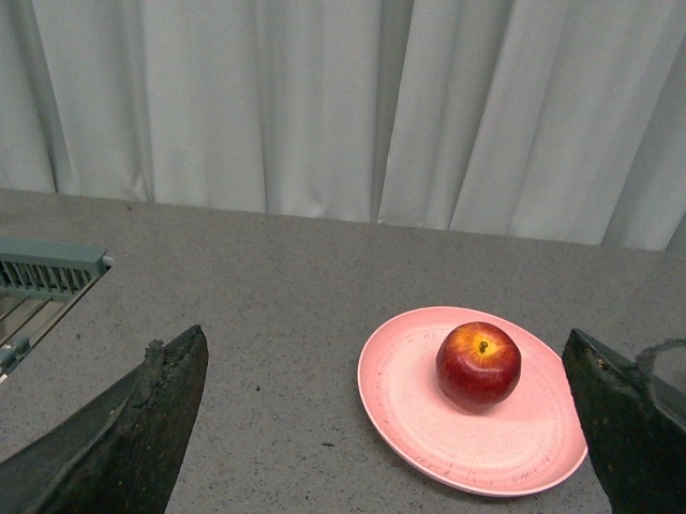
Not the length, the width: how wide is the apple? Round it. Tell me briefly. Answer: Around 7 centimetres, I'd say.
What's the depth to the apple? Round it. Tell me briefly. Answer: Roughly 39 centimetres.
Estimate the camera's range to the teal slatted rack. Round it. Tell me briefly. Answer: 65 centimetres from the camera.
